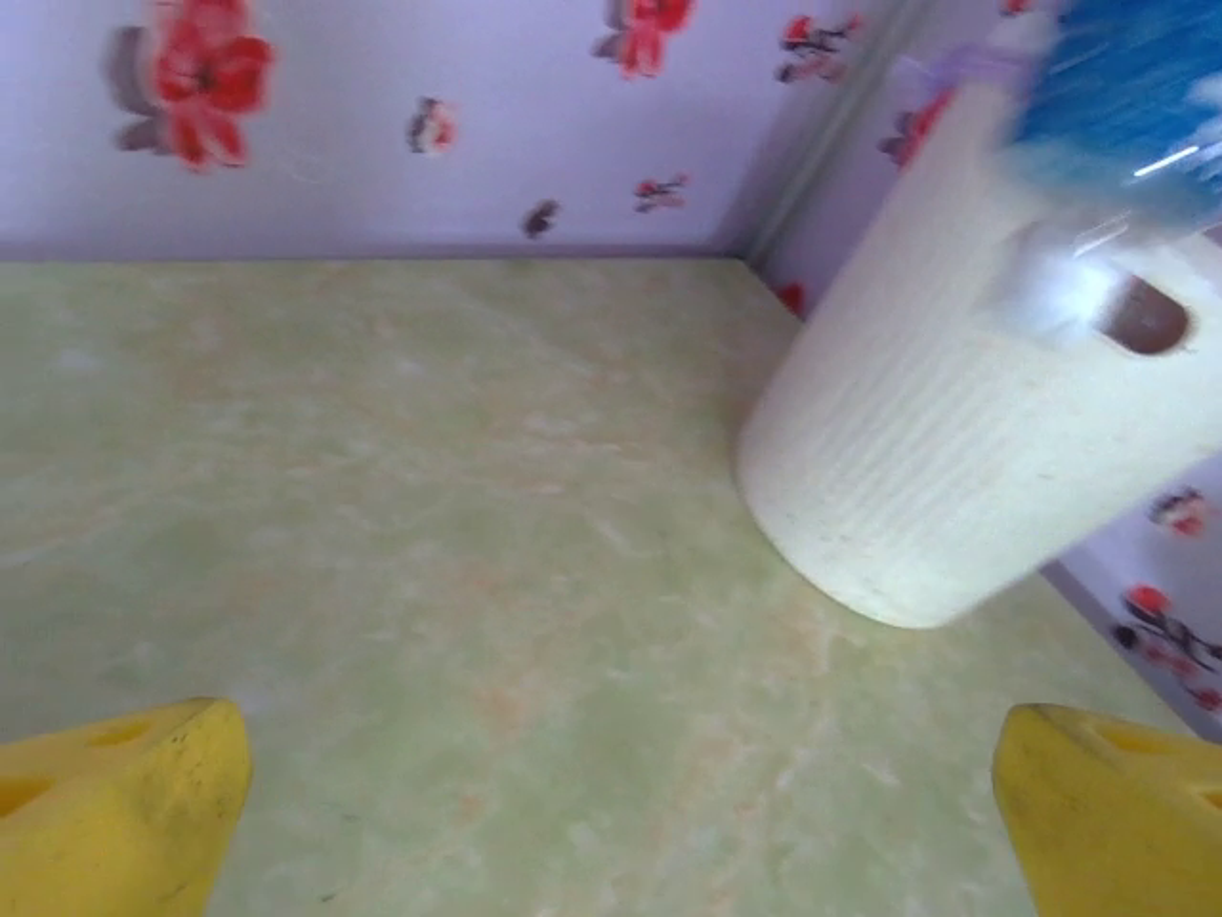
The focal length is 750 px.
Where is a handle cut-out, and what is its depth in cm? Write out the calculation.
Location: (1146, 316)
Edge pixels: (1116, 302), (1179, 342)
Apparent size = sqrt((1179 - 1116)^2 + (342 - 302)^2) = 75 px
Real size: about 3.4 cm
Distance = focal length * real size / apparent size = 750 * 3.4 / 75 = 34.0 cm
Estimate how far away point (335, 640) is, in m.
0.36
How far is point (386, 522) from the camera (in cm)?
41.5
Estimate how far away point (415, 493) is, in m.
0.44
